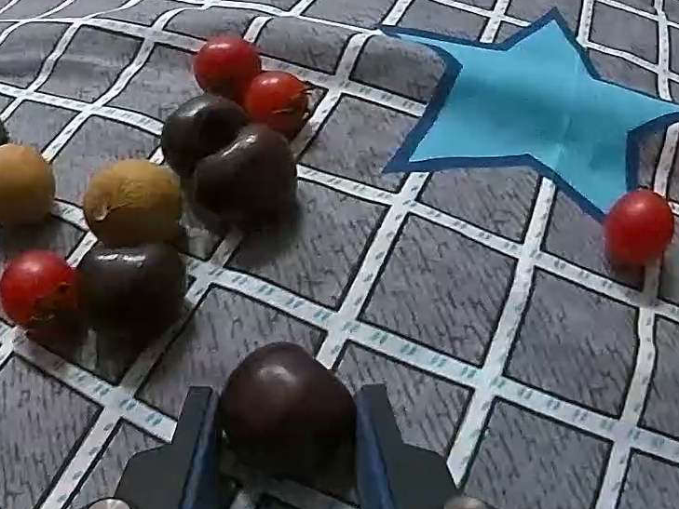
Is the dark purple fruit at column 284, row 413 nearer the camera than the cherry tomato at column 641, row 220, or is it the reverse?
The dark purple fruit

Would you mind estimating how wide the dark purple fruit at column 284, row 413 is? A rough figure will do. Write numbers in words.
One inch

